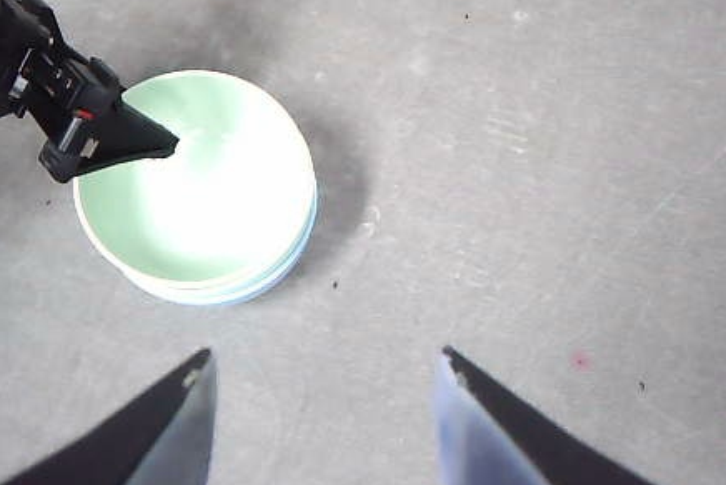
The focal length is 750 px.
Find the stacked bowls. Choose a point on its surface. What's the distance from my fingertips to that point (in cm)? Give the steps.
Where the fingertips would meet: at (327, 367), depth ≈ 13.4 cm
Stacked bowls: at (207, 175), depth ≈ 50.0 cm
Forward = object depth - fingertip depth = 50.0 - 13.4 = 36.6 cm
Right of the fingertips ≈ -8.0 cm
Down from the fingertips ≈ -5.7 cm
Straight-line distance = √(forward² + right² + down²) = √(36.6² + (-8.0)² + (-5.7)²) = 37.9 cm
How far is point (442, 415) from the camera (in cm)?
12.3
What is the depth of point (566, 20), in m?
0.562
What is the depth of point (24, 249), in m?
0.517
